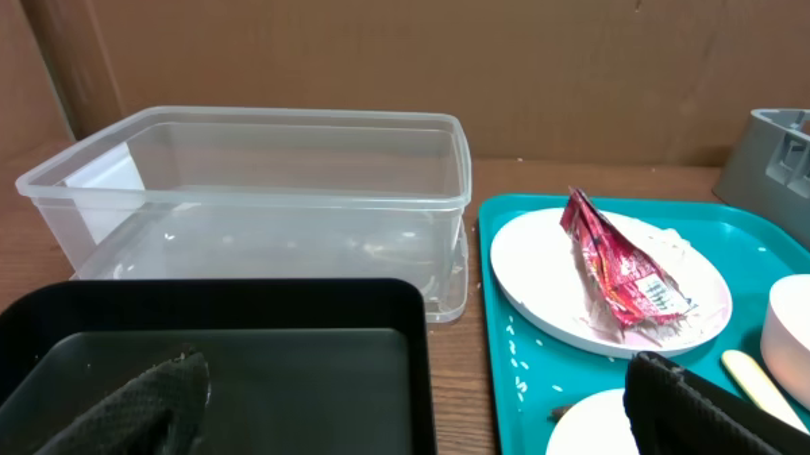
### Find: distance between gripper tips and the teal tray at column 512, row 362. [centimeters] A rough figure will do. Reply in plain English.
About 23 centimetres from the teal tray at column 512, row 362.

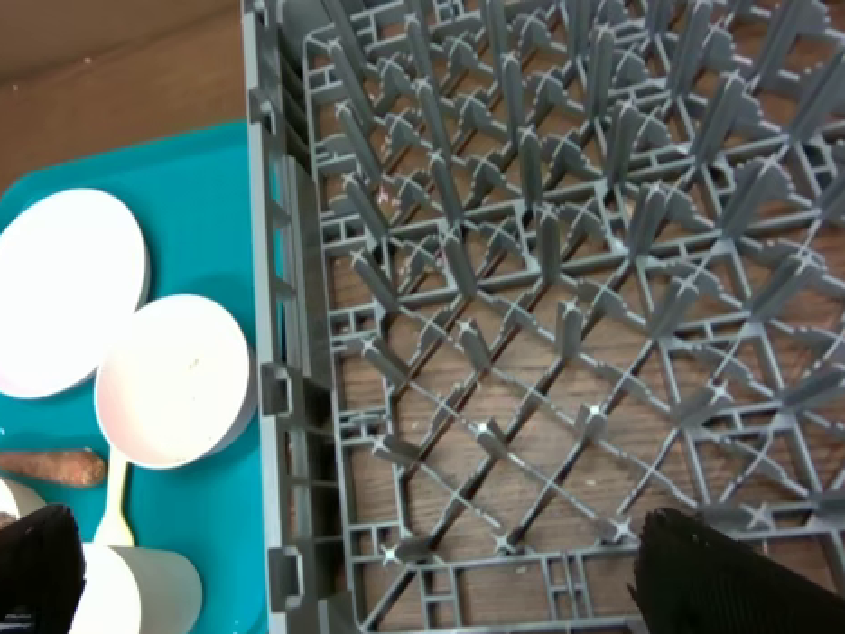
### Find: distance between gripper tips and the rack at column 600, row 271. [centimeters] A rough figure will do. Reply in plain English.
About 33 centimetres from the rack at column 600, row 271.

